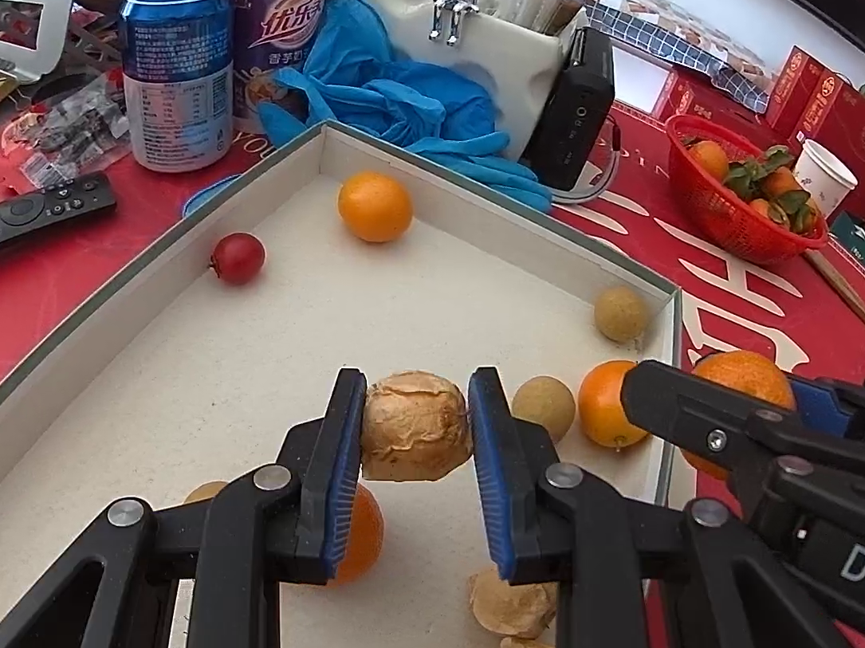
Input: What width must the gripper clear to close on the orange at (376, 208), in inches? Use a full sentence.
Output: The estimated width of the orange at (376, 208) is 1.4 in.
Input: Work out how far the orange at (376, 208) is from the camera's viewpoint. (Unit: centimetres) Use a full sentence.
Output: The orange at (376, 208) has a depth from the camera of 22.5 cm.
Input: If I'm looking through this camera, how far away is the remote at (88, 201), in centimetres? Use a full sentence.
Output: The remote at (88, 201) sits 21.1 cm from the camera.
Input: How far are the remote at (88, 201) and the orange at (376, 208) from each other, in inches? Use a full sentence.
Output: Between the remote at (88, 201) and the orange at (376, 208), the distance is 6.0 in.
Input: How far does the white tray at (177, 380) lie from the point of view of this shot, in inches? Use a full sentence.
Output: Along the camera's viewing axis, the white tray at (177, 380) is 6.6 in out.
